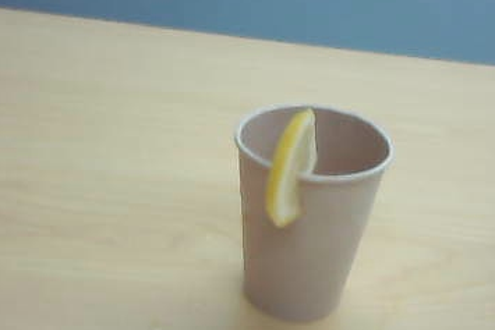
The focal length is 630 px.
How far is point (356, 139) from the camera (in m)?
0.320
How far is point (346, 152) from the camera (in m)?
0.325
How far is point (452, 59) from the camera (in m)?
0.710
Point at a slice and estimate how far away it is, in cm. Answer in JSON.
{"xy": [290, 169], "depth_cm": 24.7}
